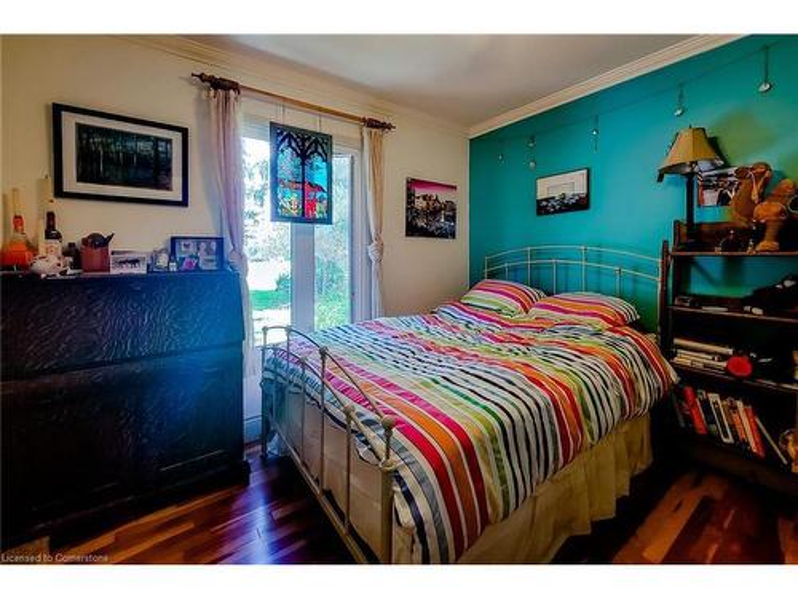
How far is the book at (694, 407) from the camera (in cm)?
217.2
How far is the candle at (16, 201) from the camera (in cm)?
179.6
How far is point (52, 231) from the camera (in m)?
1.826
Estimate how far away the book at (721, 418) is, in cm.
208.2
